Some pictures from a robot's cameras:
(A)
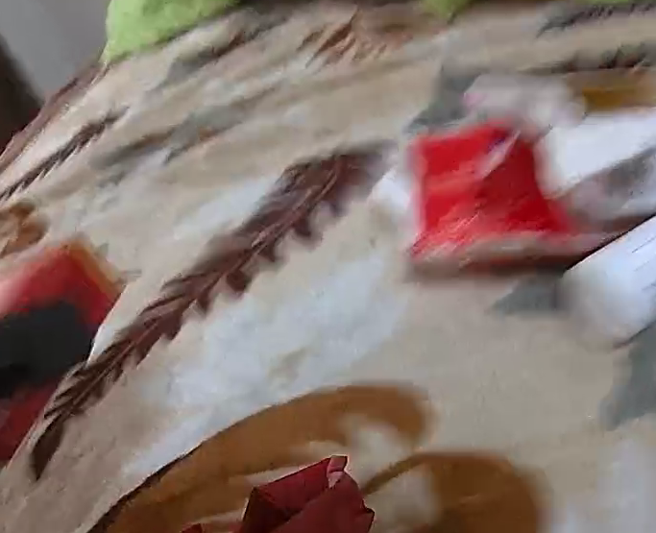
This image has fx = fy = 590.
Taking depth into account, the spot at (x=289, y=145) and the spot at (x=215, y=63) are 0.233 m apart.
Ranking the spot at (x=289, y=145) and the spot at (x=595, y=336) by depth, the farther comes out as the spot at (x=289, y=145).
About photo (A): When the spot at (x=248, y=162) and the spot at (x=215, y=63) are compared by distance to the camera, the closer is the spot at (x=248, y=162).
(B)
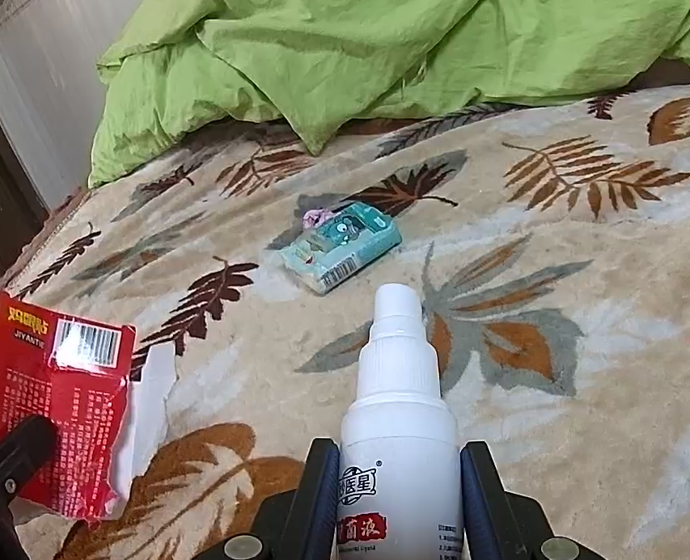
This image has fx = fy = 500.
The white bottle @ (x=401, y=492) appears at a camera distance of 0.097 m.
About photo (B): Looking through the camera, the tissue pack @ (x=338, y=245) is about 0.348 m away.
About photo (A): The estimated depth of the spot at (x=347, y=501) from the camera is 0.117 m.
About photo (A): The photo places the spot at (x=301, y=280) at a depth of 0.249 m.
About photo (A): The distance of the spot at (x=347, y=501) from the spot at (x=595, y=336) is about 0.112 m.
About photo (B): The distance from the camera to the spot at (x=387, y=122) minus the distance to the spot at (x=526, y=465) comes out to 0.384 m.
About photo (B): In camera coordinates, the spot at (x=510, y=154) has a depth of 0.427 m.
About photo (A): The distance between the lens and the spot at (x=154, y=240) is 0.313 m.
